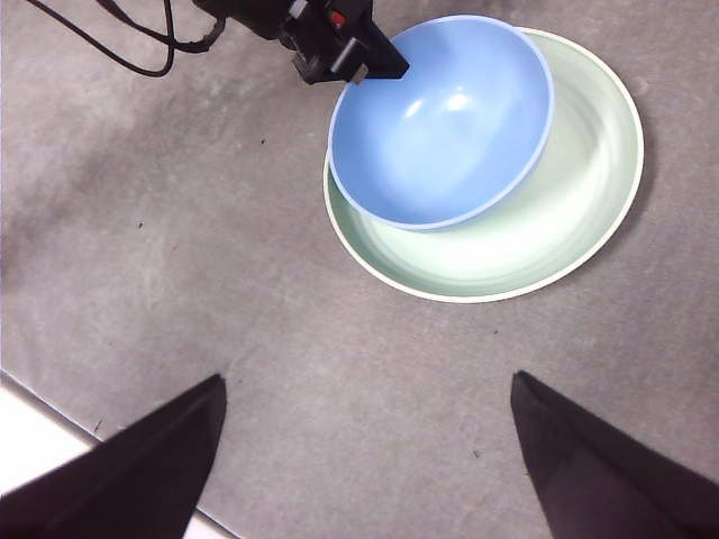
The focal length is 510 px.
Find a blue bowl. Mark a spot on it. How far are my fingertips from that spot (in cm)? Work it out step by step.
Where the fingertips would meet: pixel (372, 389), depth ≈ 12.3 cm
Blue bowl: pixel (430, 145), depth ≈ 36.0 cm
Ahead = object depth - fingertip depth = 36.0 - 12.3 = 23.7 cm
Right of the fingertips ≈ 4.3 cm
Down from the fingertips ≈ -11.7 cm
Distance = sqrt(ahead^2 + right^2 + down^2) = sqrt(23.7^2 + 4.3^2 + (-11.7)^2) = 26.8 cm
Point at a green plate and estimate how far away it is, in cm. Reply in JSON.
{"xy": [565, 210], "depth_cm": 32.0}
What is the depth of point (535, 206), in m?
0.327
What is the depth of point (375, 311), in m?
0.336
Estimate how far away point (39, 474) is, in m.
0.360
